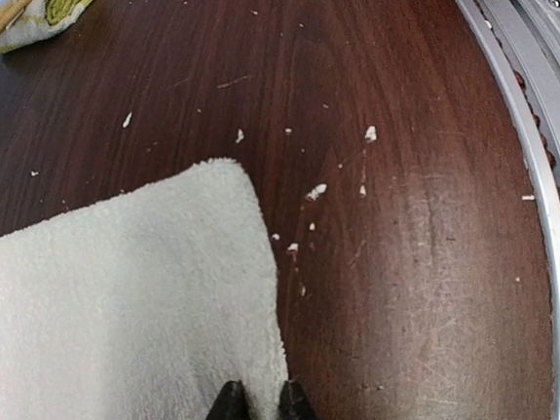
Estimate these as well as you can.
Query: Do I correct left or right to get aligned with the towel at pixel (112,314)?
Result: Left
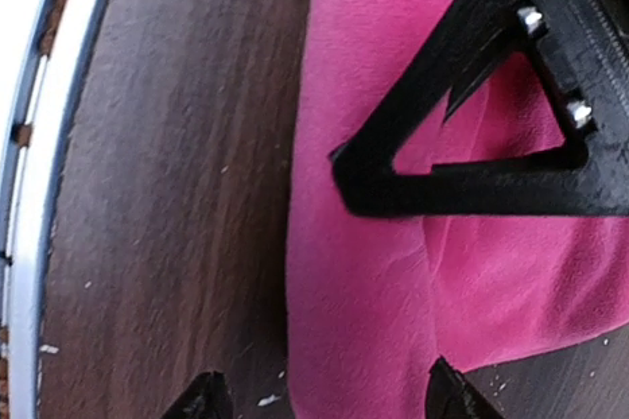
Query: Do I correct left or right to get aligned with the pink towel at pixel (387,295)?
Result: Right
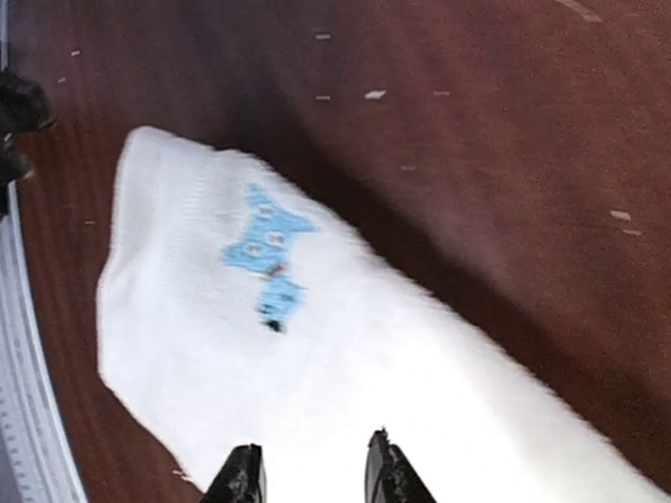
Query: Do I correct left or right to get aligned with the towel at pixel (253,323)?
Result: Left
